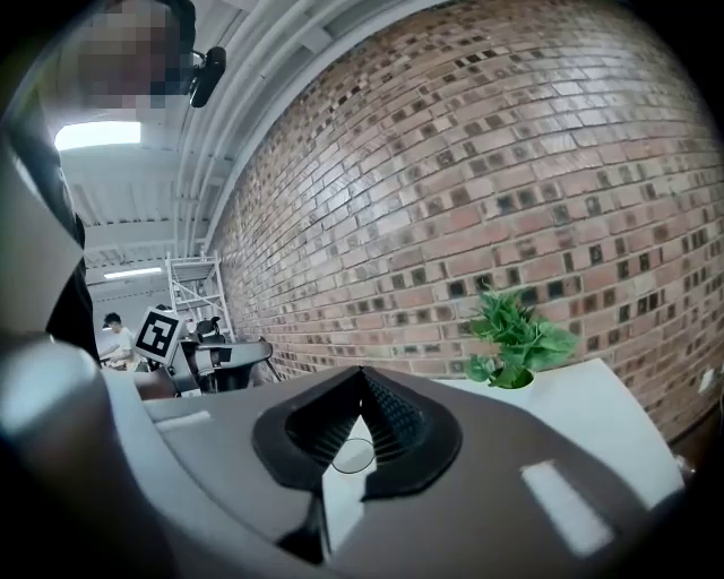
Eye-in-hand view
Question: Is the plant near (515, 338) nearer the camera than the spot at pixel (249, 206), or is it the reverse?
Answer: The plant near (515, 338) is nearer.

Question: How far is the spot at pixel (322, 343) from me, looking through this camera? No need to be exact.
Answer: Roughly 78 centimetres from the viewpoint.

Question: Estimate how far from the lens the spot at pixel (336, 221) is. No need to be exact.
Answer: Estimated at 63 centimetres.

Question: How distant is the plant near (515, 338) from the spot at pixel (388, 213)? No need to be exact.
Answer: My estimate is 47 centimetres.

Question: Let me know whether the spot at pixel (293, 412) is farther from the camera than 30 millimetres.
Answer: yes

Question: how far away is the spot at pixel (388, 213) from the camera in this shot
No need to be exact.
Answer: About 51 centimetres.

